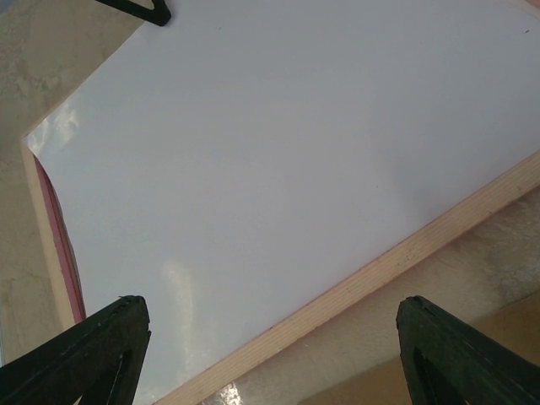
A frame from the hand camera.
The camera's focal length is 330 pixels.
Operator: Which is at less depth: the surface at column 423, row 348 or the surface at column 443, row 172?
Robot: The surface at column 423, row 348
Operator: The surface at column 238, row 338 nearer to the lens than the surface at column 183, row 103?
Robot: Yep
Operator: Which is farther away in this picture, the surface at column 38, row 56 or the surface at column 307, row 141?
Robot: The surface at column 38, row 56
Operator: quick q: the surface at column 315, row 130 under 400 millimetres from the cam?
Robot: Yep
